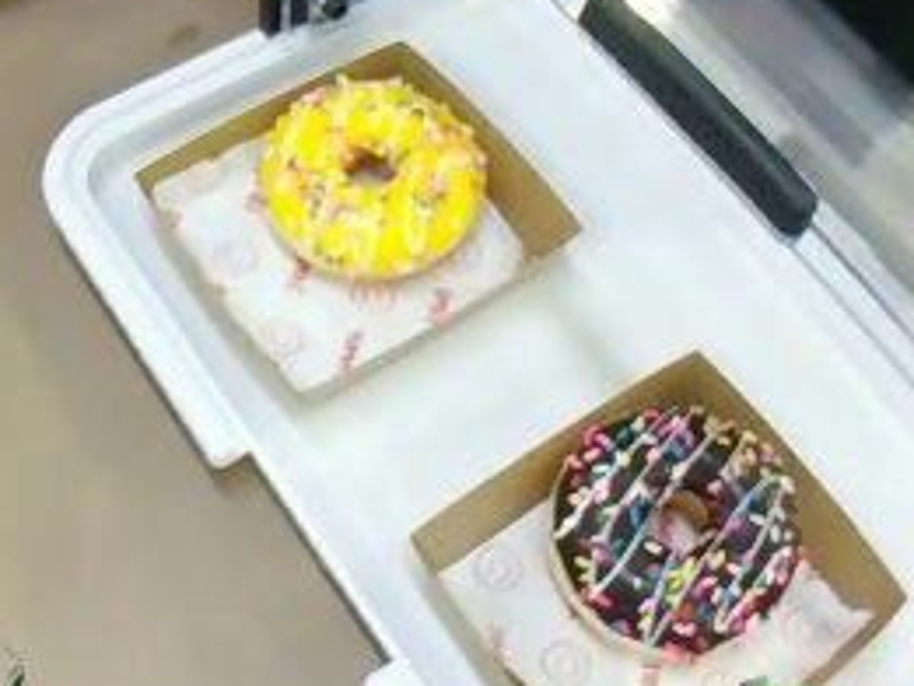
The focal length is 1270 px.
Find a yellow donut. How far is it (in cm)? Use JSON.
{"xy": [372, 173], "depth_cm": 52.7}
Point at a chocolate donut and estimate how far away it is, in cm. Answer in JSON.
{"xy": [677, 505], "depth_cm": 44.8}
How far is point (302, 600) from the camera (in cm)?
47.3
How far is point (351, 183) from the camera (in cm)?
52.4
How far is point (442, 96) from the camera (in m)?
0.548
